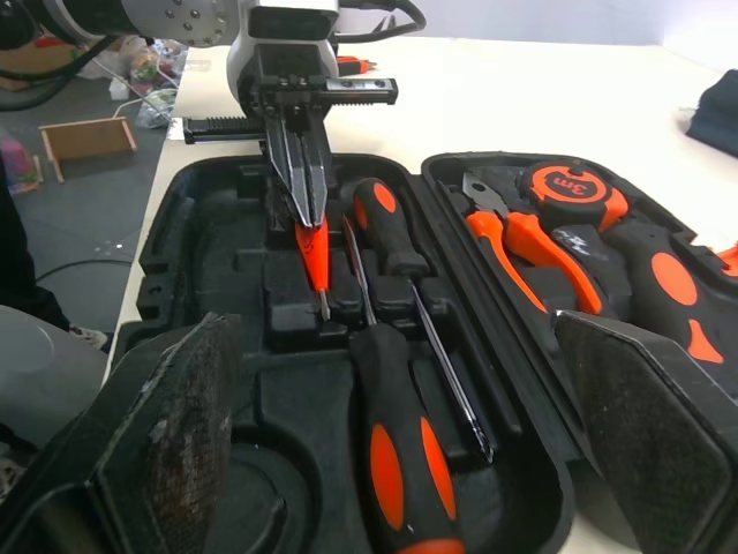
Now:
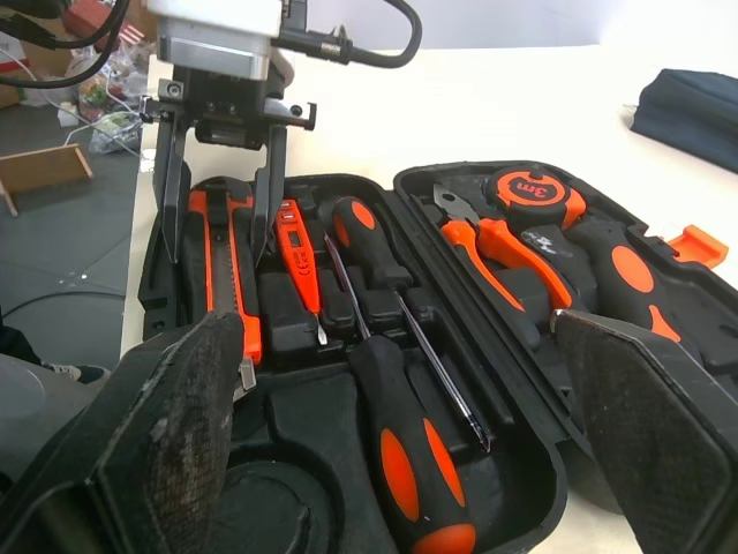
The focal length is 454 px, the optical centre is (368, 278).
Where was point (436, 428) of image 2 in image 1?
[434, 430]
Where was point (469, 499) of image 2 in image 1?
[463, 511]
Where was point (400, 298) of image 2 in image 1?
[413, 287]
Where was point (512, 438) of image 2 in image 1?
[518, 449]
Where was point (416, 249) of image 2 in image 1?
[436, 237]
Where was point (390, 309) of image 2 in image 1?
[400, 298]
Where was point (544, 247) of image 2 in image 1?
[577, 247]
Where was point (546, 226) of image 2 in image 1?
[581, 226]
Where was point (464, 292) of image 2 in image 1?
[482, 287]
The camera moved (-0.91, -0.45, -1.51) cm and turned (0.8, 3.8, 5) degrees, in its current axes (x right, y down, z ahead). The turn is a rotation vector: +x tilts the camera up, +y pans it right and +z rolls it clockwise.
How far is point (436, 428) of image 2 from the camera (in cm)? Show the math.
In image 1: (434, 430)
Lens distortion: small
Corrected for the turn = (434, 430) rotated by (-0.8, -3.8, -5) degrees = (417, 431)
Disparity in x = 417 - 436 = -19 px
Pixels from centre = 417 - 368 = 49 px
Depth = (focal length * move right - pixels from centre * move ahead) / disparity = (454 * (-0.91) - 49 * (-1.51)) / (-19) = (-413.14 - (-73.99)) / (-19) = -339.15 / (-19) = 17.8 cm
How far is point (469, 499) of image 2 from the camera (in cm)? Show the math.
In image 1: (463, 511)
Lens distortion: small
Corrected for the turn = (463, 511) rotated by (-0.8, -3.8, -5) degrees = (453, 508)
Disparity in x = 453 - 469 = -16 px
Pixels from centre = 453 - 368 = 85 px
Depth = (focal length * move right - pixels from centre * move ahead) / disparity = (454 * (-0.91) - 85 * (-1.51)) / (-16) = (-413.14 - (-128.35)) / (-16) = -284.79 / (-16) = 17.8 cm
